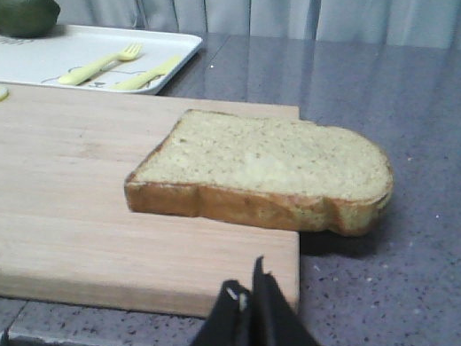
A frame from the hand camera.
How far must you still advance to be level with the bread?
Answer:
0.135 metres.
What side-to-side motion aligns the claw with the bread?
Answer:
0.014 metres to the right.
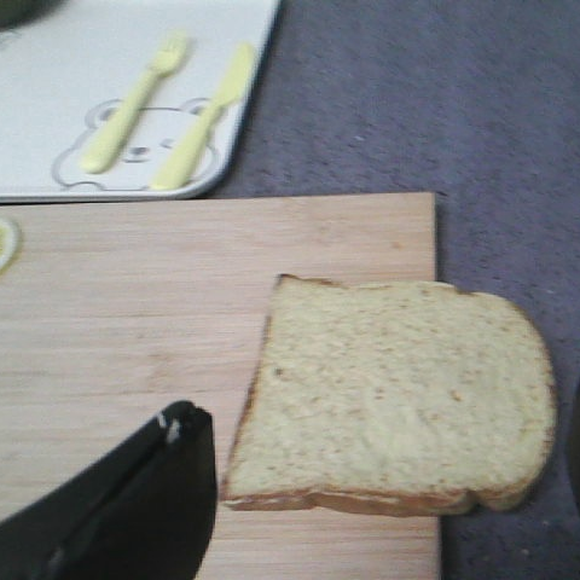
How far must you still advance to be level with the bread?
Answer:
0.139 metres.
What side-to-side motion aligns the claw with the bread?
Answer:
0.008 metres to the right.
